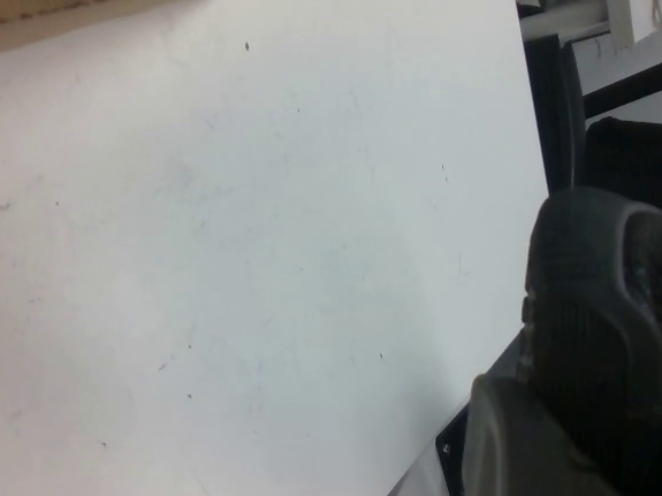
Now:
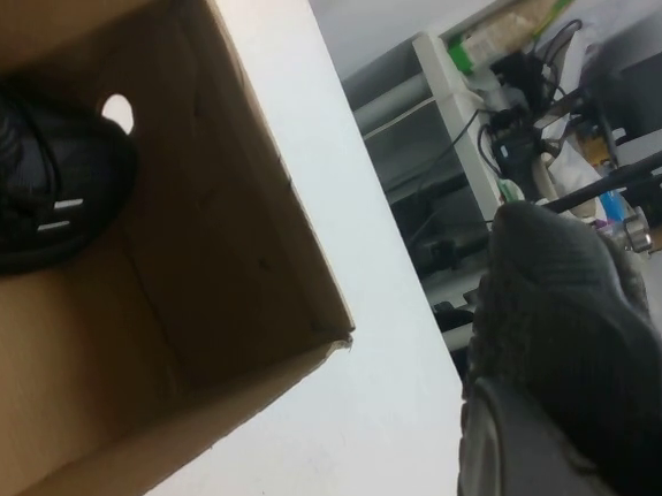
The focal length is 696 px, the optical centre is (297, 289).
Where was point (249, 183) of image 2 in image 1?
out of view
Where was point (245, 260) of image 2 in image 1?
out of view
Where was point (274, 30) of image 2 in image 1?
out of view
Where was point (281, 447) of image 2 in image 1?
[321, 68]
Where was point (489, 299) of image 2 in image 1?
on the gripper
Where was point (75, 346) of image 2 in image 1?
out of view
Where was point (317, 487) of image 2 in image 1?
[354, 119]
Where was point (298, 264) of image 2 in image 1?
out of view
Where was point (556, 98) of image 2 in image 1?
out of view
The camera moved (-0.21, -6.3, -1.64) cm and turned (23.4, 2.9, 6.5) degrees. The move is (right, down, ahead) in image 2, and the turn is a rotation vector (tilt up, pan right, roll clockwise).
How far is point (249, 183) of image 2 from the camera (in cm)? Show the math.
Same point in image 1: out of view, so can't triangulate
Estimated depth: about 37.8 cm
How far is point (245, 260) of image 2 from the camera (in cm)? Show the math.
Same point in image 1: out of view, so can't triangulate
Estimated depth: about 39.1 cm
